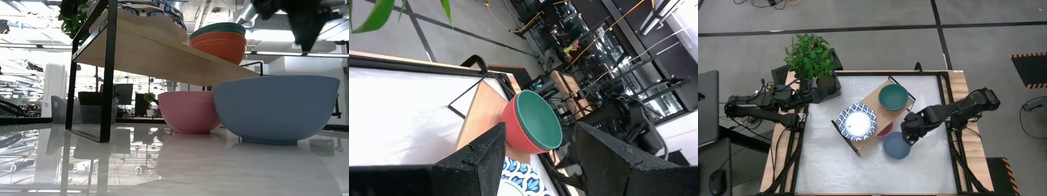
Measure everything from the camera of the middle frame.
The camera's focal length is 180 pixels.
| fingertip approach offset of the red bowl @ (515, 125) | 21.6 cm |
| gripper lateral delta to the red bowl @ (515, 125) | 3.0 cm to the left |
